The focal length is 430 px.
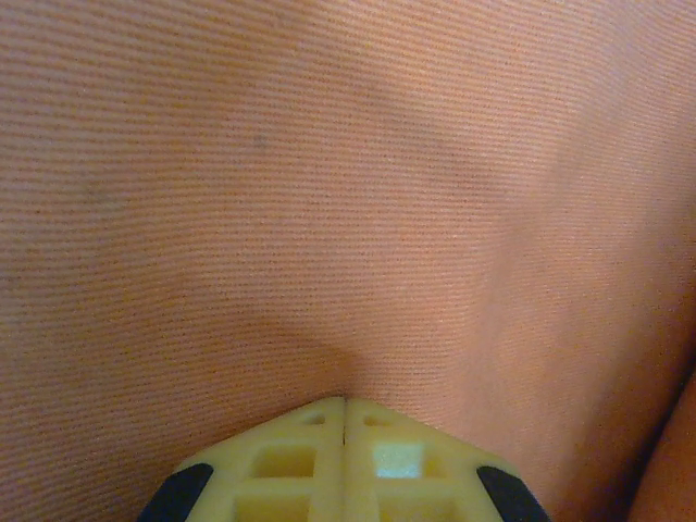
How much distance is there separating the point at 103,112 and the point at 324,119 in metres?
0.035

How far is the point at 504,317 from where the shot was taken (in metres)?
0.109

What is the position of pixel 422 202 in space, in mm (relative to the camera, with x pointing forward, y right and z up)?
(87, 17, 13)

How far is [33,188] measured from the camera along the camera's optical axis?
0.058 m

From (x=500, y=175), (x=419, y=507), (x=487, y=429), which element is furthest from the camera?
(x=487, y=429)

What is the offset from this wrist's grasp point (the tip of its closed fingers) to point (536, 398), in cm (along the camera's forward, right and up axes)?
(3.2, 5.7, -0.5)

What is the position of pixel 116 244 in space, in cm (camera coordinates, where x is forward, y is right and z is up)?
(6.5, -3.4, 0.3)

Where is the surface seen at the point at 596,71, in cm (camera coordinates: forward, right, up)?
(10.0, 6.0, 4.6)

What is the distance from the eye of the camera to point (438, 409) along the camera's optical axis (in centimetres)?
10.5

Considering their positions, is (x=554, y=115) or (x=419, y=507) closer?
(x=419, y=507)

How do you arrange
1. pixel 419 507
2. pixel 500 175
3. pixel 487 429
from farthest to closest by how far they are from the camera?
1. pixel 487 429
2. pixel 500 175
3. pixel 419 507

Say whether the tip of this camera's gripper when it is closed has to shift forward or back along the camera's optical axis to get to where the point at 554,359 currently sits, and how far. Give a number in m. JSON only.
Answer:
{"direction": "forward", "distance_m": 0.031}

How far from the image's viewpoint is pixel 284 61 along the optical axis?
0.070m

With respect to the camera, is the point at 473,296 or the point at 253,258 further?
the point at 473,296

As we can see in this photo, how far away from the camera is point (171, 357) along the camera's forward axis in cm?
7.2

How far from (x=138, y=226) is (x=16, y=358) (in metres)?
0.025

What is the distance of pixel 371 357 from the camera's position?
91 millimetres

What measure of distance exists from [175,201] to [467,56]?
62 mm

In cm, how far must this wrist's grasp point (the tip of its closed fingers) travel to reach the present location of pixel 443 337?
2.9

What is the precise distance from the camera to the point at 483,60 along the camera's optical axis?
86mm

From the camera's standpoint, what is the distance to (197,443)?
3.07 inches

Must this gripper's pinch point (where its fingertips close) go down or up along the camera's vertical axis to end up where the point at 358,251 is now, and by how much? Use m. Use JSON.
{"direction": "up", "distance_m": 0.037}

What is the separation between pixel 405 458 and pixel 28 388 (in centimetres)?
6.0

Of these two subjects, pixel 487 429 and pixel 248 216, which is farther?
pixel 487 429

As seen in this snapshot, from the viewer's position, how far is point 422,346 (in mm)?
96

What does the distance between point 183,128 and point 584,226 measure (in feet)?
0.335

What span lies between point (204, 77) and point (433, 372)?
7.7 centimetres
